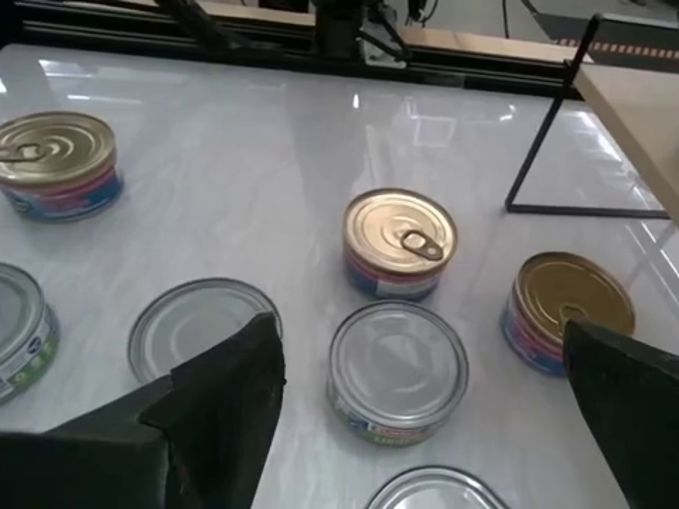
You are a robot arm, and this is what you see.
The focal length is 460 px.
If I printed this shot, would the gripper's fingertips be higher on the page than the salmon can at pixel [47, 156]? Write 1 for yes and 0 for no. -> 0
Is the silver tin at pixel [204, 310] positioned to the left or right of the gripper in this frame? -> left
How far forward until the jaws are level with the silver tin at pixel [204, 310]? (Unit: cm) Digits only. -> 15.7
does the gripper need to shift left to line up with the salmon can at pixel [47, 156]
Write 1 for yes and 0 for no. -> 1
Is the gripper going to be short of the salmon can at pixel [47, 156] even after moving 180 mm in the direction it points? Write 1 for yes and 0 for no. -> 1
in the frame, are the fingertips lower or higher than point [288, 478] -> higher
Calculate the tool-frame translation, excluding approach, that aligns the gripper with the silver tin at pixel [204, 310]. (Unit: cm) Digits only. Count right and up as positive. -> [-12.5, -7.4]
